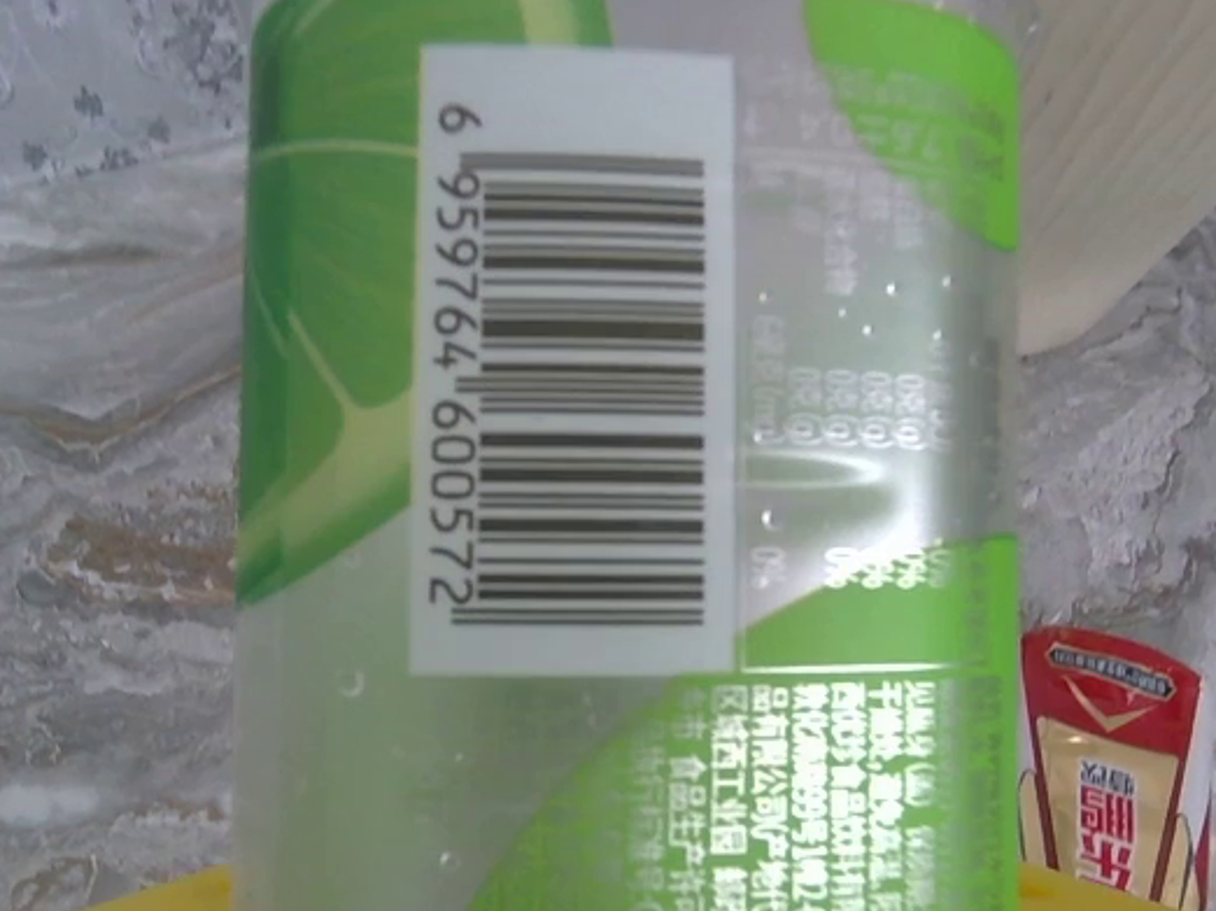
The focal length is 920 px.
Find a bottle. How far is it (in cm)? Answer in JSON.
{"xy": [630, 599], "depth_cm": 4.9}
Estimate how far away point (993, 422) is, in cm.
5.6
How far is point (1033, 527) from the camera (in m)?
0.39
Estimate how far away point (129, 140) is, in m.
0.41
